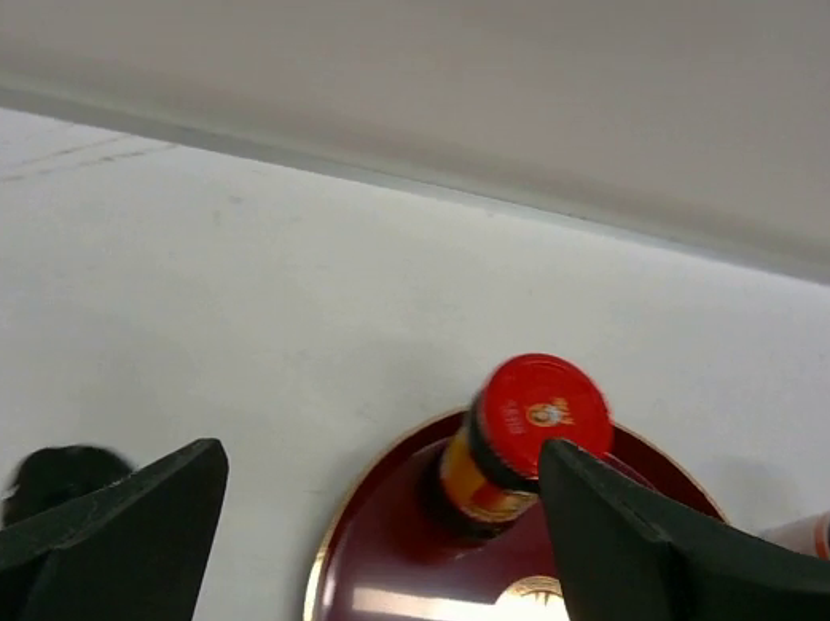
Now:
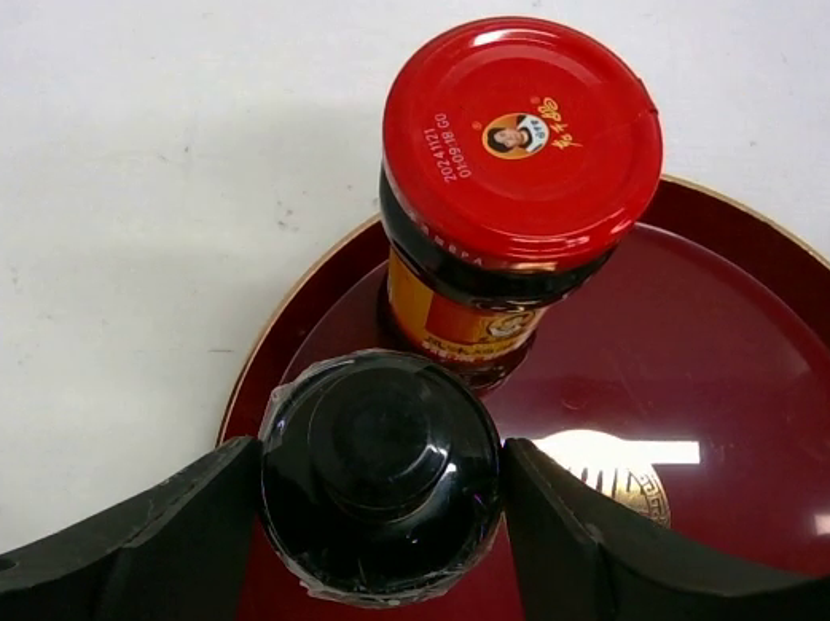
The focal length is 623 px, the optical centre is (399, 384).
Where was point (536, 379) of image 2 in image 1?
[517, 538]
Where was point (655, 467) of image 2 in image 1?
hidden
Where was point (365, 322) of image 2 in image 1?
[412, 486]
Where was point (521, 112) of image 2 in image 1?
[547, 403]
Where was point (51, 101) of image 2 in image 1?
[218, 307]
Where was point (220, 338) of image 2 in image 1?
[315, 483]
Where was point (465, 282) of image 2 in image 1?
[510, 480]
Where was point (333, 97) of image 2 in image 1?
[401, 334]
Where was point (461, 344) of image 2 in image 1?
[487, 511]
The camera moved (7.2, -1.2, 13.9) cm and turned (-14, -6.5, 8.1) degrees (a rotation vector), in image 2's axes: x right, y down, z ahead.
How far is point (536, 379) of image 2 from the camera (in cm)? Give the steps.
Same point in image 1: (517, 538)
Lens distortion: small
Without the rotation = (517, 538) rotated by (14, 6.5, -8.1) degrees = (598, 362)
Shift in x = 598 − 536 = 62 px
Pixels from centre = 598 − 399 = 199 px
Depth = (focal length × move right − pixels from centre × move ahead) ÷ shift = (623 × 7.2 − 199 × 13.9) ÷ 62 = (4485.6 − 2766.1) ÷ 62 = 1719.5 ÷ 62 = 27.7 cm
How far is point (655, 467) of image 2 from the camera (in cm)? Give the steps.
Same point in image 1: hidden, so can't triangulate
Depth ≈ 26.3 cm
